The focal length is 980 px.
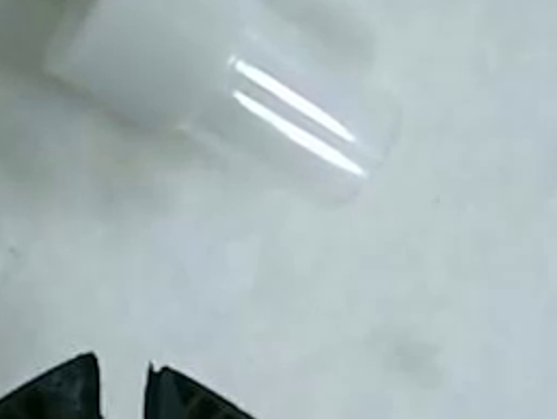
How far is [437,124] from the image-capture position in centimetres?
15.2

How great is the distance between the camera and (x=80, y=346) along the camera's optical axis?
15.8cm

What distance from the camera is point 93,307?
156mm

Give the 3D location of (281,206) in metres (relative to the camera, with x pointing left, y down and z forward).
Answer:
(0.000, 0.000, 0.154)

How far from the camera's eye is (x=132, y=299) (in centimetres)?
15.6

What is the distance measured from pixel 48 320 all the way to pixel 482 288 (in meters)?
0.071

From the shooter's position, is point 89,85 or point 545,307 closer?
point 89,85

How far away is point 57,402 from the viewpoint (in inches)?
4.70

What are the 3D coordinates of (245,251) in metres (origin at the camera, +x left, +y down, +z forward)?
(0.005, 0.007, 0.156)

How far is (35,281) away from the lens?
152 millimetres

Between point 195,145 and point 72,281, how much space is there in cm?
3.0

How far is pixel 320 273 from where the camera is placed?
16.0 cm

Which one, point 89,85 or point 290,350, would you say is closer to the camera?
point 89,85

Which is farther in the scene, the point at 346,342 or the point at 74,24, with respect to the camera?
the point at 346,342

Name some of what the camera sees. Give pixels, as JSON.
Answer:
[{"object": "clear cap", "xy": [206, 63]}]

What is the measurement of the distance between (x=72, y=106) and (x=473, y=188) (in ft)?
0.206

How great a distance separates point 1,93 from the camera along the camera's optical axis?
0.457ft

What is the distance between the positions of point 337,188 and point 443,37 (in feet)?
0.089
